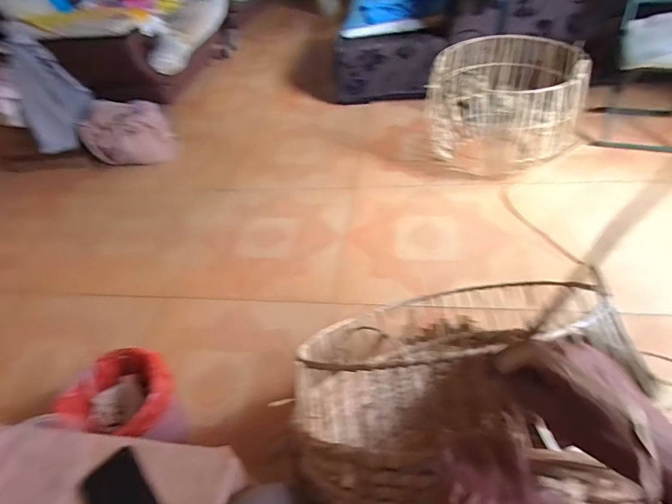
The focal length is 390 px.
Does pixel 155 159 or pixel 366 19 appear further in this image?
pixel 366 19

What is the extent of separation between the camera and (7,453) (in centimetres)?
57.7

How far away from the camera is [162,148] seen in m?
1.865

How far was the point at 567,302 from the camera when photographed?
71.0 centimetres

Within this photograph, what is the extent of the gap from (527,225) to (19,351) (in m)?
1.663

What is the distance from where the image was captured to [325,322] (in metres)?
1.166

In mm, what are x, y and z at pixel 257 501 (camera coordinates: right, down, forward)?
(-94, 296, 469)

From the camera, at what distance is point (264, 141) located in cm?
183.9

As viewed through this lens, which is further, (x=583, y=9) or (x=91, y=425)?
(x=583, y=9)

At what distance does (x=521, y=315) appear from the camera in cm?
81.7

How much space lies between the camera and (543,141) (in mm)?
1334

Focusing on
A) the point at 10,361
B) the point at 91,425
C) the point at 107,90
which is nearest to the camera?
the point at 91,425

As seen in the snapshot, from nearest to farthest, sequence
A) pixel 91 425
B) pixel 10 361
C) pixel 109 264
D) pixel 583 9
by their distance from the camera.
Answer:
pixel 91 425
pixel 10 361
pixel 109 264
pixel 583 9

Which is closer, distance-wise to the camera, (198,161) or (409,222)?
(409,222)

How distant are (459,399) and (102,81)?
7.036ft

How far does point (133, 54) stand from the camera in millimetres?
1889

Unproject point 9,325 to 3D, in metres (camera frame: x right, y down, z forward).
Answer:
(-1.053, 0.238, 1.269)

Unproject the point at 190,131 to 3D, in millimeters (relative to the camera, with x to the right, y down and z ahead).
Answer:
(-691, -575, 1875)

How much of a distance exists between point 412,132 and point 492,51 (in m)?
0.446

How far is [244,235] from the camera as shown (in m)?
1.412

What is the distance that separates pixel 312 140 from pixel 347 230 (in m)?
0.647

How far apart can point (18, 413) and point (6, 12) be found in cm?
184.9

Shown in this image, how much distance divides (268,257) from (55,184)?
50.42 inches
